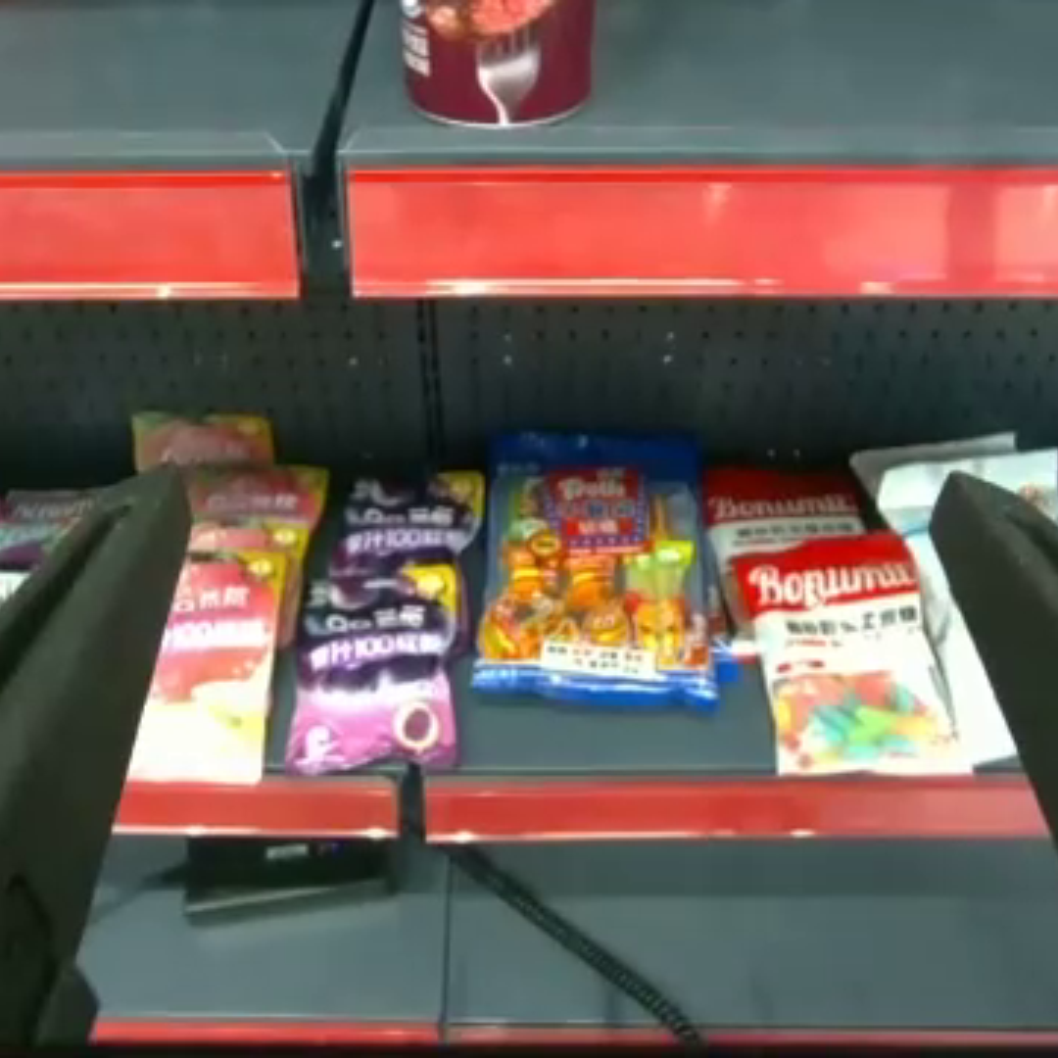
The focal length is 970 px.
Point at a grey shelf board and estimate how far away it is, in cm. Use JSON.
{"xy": [944, 83], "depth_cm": 33.7}
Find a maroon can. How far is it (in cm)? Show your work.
Pixel: (501, 54)
Endpoints: (407, 63), (592, 63)
Size in the image = 592 − 407 = 185 px
Actual size ≈ 6.1 cm
Depth = focal length × actual size / size in the image = 970 × 6.1 / 185 = 32.0 cm
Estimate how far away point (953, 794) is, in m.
0.61
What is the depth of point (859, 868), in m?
0.97
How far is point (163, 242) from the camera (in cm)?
31.7
